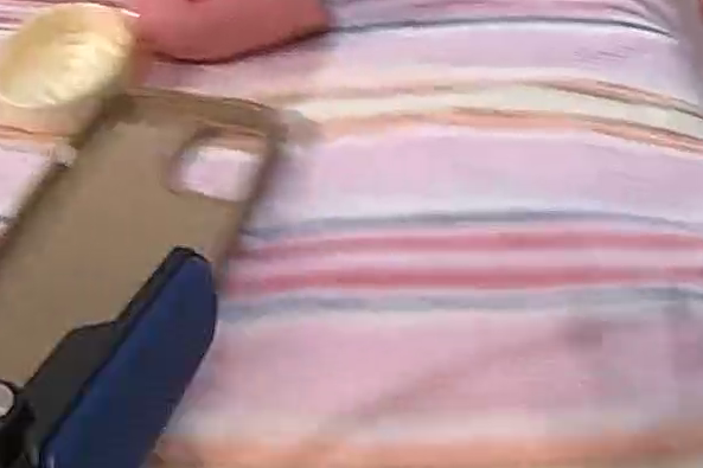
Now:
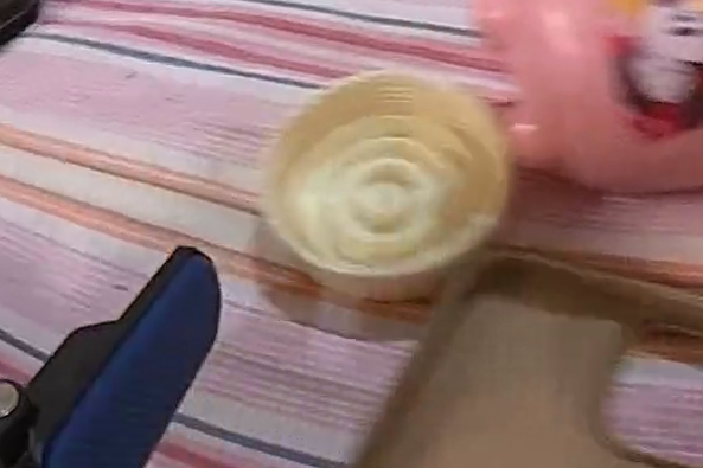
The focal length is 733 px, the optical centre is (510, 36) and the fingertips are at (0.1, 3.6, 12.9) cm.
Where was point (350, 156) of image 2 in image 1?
[39, 54]
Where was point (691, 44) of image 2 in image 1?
out of view
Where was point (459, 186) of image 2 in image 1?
[102, 62]
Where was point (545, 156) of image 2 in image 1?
[147, 35]
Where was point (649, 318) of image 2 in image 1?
[207, 123]
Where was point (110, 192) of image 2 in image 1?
out of view
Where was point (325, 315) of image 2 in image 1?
[26, 147]
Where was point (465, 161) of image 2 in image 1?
[106, 48]
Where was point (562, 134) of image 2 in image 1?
[150, 15]
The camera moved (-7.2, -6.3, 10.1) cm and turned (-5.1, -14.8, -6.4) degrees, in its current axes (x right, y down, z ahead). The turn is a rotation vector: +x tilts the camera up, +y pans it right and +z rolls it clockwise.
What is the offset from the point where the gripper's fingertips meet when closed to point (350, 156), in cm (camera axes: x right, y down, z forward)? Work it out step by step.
In image 1: (39, 54)
Lens distortion: large, but it has little effect on this depth
Corrected for the turn = (39, 54) rotated by (5.1, 14.8, 6.4) degrees = (275, -47)
Shift in y = -47 − 156 = -203 px
Pixels from centre = -47 − 36 = -83 px
Depth = (focal length × move down − pixels from centre × move ahead) ÷ shift = (733 × (-6.3) − (-83) × 10.1) ÷ (-203) = (-4617.9 − (-838.3)) ÷ (-203) = -3779.6 ÷ (-203) = 18.6 cm
Right of the camera = (x − centre x) × depth ÷ focal length = (350 − 510) × 18.6 ÷ 733 = -4.1 cm
Down from the camera = (y − centre y) × depth ÷ focal length = (156 − 36) × 18.6 ÷ 733 = 3.0 cm
From the fingertips = (right, down, depth) − fingertips = (-4.1, 3.0, 18.6) − (0.1, 3.6, 12.9) = (-4.2, -0.6, 5.7) cm
Would the fingertips close on that exact spot? no
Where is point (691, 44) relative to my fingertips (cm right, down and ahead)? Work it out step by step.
In image 1: out of view, so can't triangulate
Depth ≈ 14.1 cm
Right of the camera = (x − centre x) × depth ÷ focal length = (691 − 510) × 14.1 ÷ 733 = 3.5 cm
Down from the camera = (y − centre y) × depth ÷ focal length = (44 − 36) × 14.1 ÷ 733 = 0.2 cm
From the fingertips = (right, down, depth) − fingertips = (3.5, 0.2, 14.1) − (0.1, 3.6, 12.9) = (3.4, -3.4, 1.2) cm
Would the fingertips close on that exact spot? no
